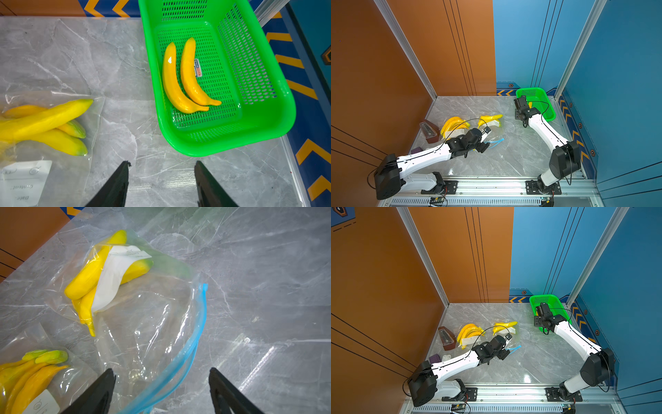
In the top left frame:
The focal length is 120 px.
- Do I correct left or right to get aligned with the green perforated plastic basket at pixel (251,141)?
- right
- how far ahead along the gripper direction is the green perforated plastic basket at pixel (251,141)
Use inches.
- ~3.4 in
